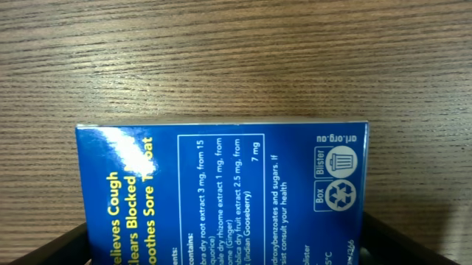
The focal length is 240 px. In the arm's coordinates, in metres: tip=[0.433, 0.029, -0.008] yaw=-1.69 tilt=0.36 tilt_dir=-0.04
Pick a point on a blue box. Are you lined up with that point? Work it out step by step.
Blue box: at (237, 192)
Where the gripper would land: (234, 217)
Error right in the picture ≈ 0.002 m
Error up in the picture ≈ 0.020 m
Picture right, in the arm's axes = (cos(yaw), sin(yaw)) = (cos(-1.69), sin(-1.69)) = (-0.119, -0.993)
Picture up, in the arm's axes = (-sin(yaw), cos(yaw)) = (0.993, -0.119)
Move = error right × picture right + error up × picture up = 0.002 × (-0.119, -0.993) + 0.020 × (0.993, -0.119) = (0.020, -0.004) m
Goal = tip + move = (0.433, 0.029) + (0.020, -0.004) = (0.453, 0.025) m
Length of the move = √(0.020² + (-0.004)²) = 0.02040 m
Lined up (within 0.02 m)? 0.02040 ≥ 0.02, so no
